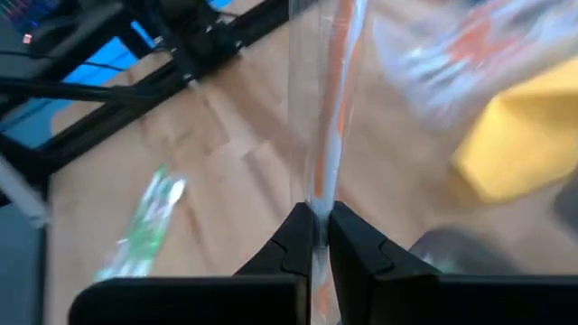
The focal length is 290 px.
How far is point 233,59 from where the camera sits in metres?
0.54

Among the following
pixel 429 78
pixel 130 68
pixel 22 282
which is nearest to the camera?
pixel 429 78

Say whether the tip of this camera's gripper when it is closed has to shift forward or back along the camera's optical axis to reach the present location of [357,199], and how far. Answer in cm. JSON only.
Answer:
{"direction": "forward", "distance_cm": 21.8}

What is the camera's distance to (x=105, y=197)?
1.476 feet

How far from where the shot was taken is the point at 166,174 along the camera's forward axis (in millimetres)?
436

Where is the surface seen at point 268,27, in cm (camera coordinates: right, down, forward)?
(-4.8, -25.2, 54.2)

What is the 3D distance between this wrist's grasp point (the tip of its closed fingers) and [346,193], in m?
0.23

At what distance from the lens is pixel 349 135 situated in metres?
0.37

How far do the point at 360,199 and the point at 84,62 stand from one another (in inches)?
28.52

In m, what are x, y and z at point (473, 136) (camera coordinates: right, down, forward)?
(0.177, -0.025, 0.286)

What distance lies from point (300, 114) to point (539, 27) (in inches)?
11.24

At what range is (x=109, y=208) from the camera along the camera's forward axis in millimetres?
433

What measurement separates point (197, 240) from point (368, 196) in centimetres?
21.4

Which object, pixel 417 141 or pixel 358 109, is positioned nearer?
pixel 417 141

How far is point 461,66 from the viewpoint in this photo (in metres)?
0.33

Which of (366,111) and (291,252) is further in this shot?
(366,111)

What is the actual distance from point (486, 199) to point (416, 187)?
6.4cm

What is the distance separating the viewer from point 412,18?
451 millimetres

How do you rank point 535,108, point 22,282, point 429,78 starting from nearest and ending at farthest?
1. point 535,108
2. point 429,78
3. point 22,282

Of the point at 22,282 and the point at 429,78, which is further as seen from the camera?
the point at 22,282

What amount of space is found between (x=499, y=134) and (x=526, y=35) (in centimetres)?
12.0

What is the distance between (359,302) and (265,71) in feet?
1.54

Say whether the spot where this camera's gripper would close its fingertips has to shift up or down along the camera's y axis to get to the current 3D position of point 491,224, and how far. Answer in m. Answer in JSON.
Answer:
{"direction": "down", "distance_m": 0.040}

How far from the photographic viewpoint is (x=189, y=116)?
49.0cm

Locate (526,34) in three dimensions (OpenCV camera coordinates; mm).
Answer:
(250, -137, 310)

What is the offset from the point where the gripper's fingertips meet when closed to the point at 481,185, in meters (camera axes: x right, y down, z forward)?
(0.164, 0.003, 0.160)

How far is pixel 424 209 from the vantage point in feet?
0.98
